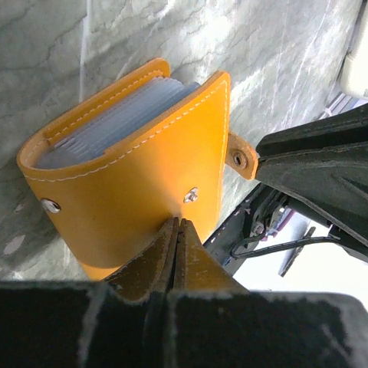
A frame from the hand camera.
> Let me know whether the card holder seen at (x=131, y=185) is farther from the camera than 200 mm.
nope
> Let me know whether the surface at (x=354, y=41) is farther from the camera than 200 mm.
yep
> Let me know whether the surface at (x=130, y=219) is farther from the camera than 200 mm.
nope
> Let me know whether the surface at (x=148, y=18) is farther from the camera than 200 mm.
nope
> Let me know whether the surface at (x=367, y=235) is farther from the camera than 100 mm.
yep
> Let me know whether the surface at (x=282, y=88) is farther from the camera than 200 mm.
yep
